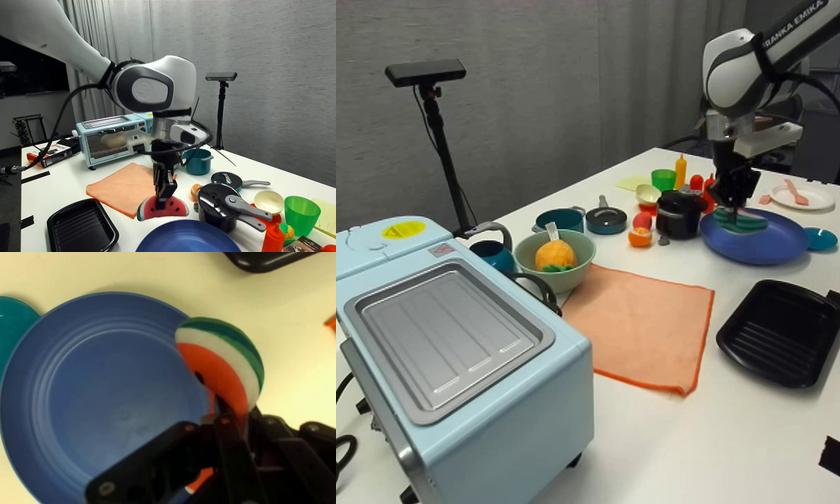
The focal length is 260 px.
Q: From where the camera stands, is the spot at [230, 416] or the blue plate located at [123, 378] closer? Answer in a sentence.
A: Between the spot at [230, 416] and the blue plate located at [123, 378], the one that comes first in depth is the spot at [230, 416].
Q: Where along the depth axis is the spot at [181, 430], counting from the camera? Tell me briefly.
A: The depth of the spot at [181, 430] is 11.8 cm.
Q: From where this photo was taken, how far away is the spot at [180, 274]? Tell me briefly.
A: The depth of the spot at [180, 274] is 26.8 cm.
